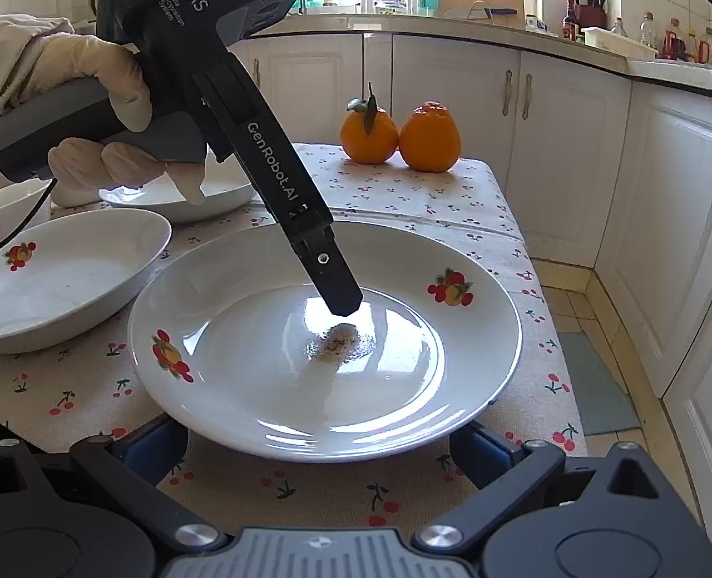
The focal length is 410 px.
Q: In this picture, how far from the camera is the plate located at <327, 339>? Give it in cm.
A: 17.7 centimeters
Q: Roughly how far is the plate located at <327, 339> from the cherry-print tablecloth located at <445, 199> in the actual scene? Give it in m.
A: 0.292 meters
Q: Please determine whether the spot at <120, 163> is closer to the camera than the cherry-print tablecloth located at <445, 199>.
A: Yes
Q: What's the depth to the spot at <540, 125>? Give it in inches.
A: 42.9 inches
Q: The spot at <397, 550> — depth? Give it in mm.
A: 51 millimeters
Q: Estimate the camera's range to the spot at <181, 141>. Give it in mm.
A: 160 millimeters
